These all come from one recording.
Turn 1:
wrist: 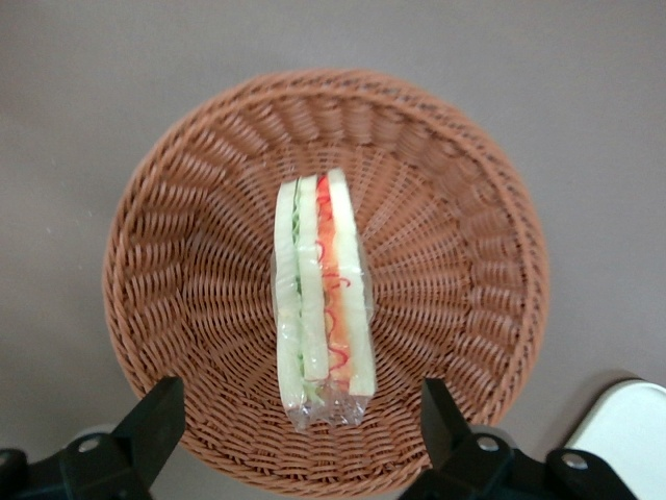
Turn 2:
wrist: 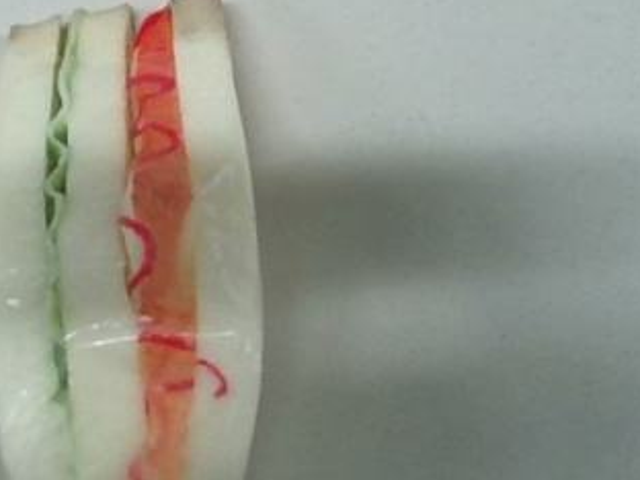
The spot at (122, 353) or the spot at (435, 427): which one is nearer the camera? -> The spot at (122, 353).
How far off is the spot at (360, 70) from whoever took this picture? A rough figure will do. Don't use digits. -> One hundred eighty-six millimetres.
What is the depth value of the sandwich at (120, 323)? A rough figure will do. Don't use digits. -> One hundred twenty-nine millimetres.
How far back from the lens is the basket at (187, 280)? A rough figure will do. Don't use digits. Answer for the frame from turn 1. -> Three hundred seven millimetres.
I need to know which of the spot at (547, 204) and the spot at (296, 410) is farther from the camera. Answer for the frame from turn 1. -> The spot at (547, 204).
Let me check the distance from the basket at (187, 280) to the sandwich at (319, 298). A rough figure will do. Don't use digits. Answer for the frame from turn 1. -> One hundred forty millimetres.
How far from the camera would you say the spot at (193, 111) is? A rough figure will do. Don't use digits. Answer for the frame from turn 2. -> One hundred forty-three millimetres.
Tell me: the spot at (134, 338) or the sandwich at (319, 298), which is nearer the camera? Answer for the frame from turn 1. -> The sandwich at (319, 298).
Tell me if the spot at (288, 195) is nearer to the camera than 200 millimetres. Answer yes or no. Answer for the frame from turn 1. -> No.
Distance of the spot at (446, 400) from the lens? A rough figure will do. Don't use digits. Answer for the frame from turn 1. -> One hundred twenty-nine millimetres.
